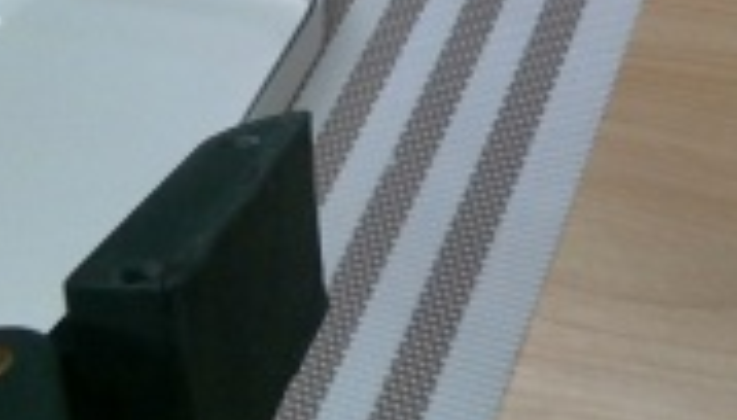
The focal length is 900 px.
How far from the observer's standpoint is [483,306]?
7.64 inches

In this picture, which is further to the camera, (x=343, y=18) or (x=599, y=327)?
(x=343, y=18)

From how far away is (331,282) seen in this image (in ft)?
0.696

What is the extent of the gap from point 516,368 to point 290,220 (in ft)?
0.338

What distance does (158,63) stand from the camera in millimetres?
272

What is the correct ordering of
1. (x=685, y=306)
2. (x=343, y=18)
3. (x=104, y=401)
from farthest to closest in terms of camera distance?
1. (x=343, y=18)
2. (x=685, y=306)
3. (x=104, y=401)

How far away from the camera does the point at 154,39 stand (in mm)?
279

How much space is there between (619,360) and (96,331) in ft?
0.417

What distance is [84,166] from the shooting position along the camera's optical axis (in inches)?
10.27

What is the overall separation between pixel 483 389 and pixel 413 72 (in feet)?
0.292

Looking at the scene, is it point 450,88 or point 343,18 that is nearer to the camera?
point 450,88

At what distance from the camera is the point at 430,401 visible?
0.188 m

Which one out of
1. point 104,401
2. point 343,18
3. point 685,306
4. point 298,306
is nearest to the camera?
point 104,401

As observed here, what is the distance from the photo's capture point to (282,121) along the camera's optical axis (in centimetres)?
9.7

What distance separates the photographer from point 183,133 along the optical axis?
253 mm

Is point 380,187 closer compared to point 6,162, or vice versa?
point 380,187

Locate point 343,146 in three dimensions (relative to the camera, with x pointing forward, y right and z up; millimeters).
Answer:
(231, -5, 16)

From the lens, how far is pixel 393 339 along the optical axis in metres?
0.199

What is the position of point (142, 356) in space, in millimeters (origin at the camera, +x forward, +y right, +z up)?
(73, -16, -11)

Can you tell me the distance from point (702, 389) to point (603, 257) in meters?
0.035

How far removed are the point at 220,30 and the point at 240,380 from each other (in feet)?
0.659

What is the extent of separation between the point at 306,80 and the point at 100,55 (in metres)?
0.073

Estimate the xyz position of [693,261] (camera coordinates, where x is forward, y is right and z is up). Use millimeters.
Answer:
(181, 68, -11)
